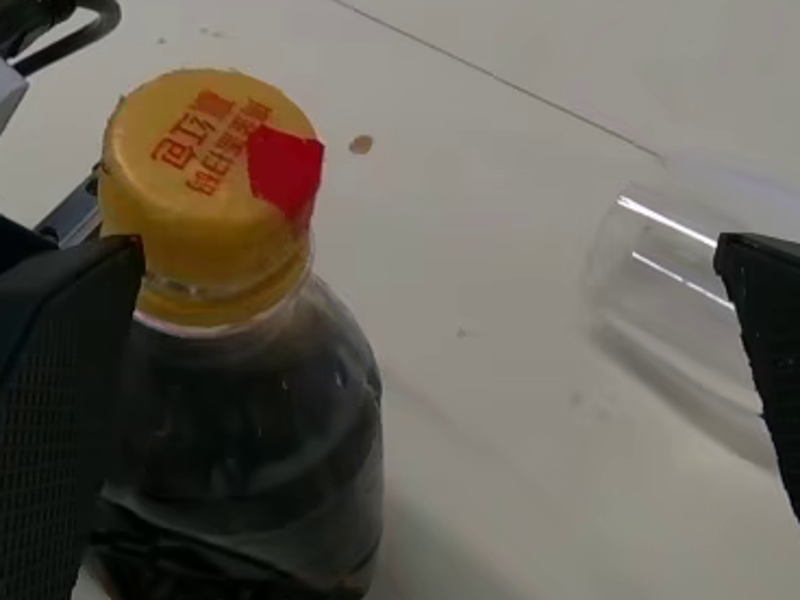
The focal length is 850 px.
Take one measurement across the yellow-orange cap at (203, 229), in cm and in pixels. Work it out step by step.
True span ≈ 3.6 cm
Edges: (198, 325), (212, 69)
Span in the image = √((212 − 198)² + (325 − 69)²) = 256 px
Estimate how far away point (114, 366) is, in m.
0.093
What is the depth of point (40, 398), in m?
0.072
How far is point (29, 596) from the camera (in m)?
0.070
